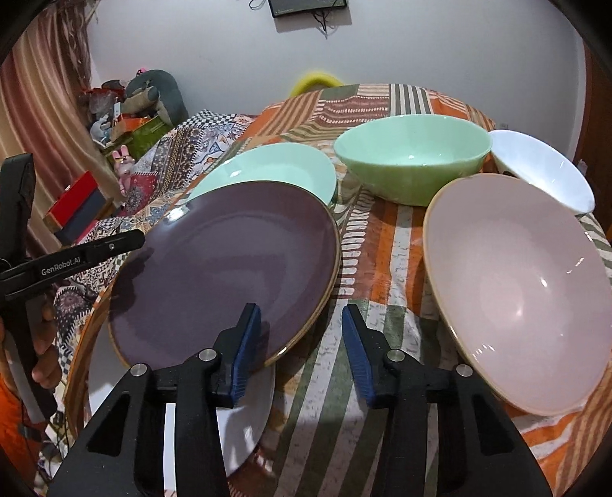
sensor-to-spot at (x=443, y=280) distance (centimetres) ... 9.8
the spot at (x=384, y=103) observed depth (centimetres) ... 46.4
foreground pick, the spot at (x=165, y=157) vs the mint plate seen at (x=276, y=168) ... mint plate seen at (x=276, y=168)
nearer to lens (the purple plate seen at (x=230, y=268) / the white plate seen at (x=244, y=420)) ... white plate
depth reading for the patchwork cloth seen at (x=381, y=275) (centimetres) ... 13.8
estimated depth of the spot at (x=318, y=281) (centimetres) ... 13.0
